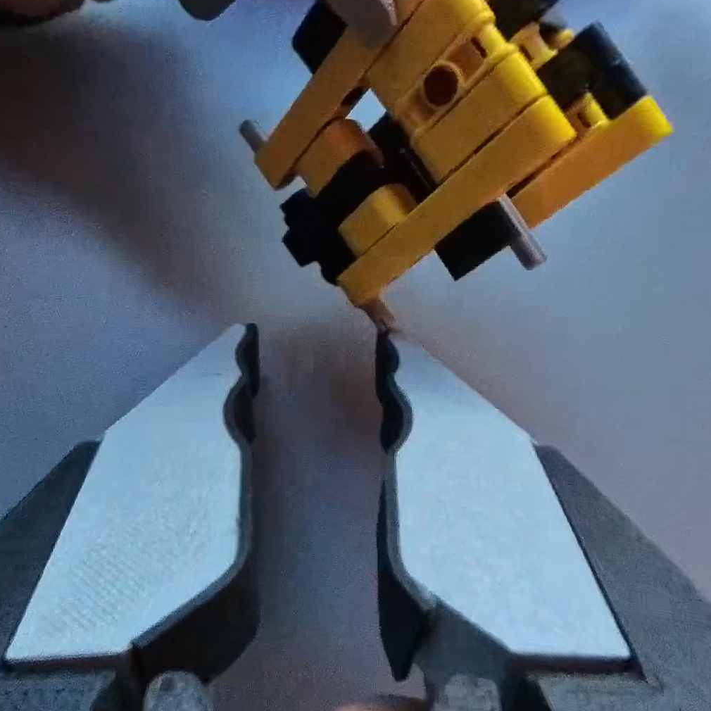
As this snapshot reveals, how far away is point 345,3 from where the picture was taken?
0.10m

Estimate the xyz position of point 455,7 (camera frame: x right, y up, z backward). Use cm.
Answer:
(1.6, 5.6, -9.7)

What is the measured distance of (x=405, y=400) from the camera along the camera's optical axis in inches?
4.20

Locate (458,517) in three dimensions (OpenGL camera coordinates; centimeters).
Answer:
(1.4, -2.3, -8.1)

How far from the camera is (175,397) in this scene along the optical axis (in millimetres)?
103

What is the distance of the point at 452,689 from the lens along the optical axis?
0.06 meters

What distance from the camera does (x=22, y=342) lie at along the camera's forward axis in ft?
0.51

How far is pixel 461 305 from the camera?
7.15 inches

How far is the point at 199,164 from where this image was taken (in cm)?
18.4

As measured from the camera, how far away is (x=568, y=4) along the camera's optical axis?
0.779 ft

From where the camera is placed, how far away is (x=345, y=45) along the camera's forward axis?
0.351ft
